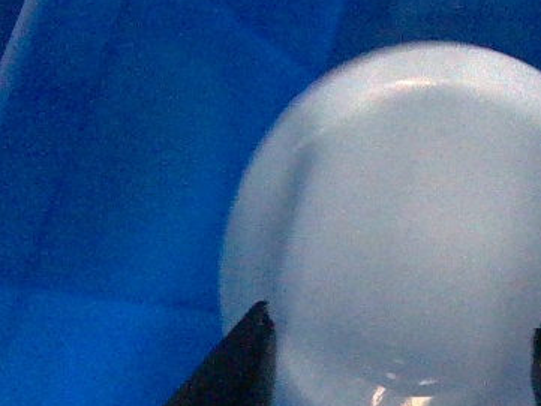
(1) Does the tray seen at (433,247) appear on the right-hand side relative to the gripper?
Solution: Yes.
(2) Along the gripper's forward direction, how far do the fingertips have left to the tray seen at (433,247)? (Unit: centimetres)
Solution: 15.3
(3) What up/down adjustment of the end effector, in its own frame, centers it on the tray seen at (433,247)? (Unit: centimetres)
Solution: down: 9.6
